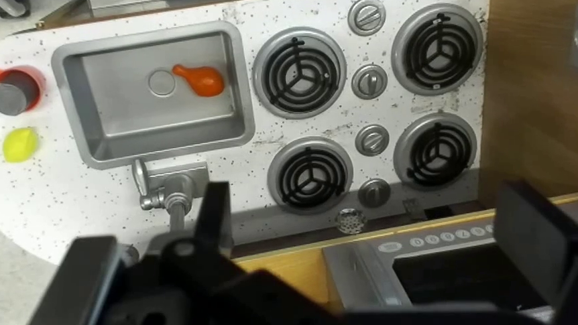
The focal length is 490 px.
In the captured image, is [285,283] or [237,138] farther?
[237,138]

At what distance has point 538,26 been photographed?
0.578 metres

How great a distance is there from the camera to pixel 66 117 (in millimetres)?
687

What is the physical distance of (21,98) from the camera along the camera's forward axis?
2.018 feet

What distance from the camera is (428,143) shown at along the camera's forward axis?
0.740 meters

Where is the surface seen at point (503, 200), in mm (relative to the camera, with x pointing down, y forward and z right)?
(12, 159, 69)

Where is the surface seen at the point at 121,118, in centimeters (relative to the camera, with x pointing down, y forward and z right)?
(-6.8, 75.4, -25.8)

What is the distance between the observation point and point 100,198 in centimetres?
74.6

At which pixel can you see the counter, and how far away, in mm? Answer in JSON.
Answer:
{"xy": [62, 189], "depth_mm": 733}

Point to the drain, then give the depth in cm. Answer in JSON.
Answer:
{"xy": [161, 81], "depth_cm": 73.7}

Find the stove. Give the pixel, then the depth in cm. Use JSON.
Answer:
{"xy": [369, 109], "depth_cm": 70.5}

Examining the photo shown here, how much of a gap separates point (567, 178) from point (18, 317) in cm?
150.4

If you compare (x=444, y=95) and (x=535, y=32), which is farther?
(x=444, y=95)

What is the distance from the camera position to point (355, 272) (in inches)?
20.36

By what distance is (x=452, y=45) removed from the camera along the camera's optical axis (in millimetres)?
673

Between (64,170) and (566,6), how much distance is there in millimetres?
681

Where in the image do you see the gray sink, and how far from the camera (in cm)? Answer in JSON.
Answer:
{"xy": [129, 108], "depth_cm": 75.0}

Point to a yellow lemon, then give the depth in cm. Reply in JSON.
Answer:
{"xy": [20, 144], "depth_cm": 68.8}

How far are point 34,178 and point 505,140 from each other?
2.239 ft

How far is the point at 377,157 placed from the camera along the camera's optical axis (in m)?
0.740

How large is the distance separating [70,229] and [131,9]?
350 millimetres

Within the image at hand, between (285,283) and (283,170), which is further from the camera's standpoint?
(283,170)
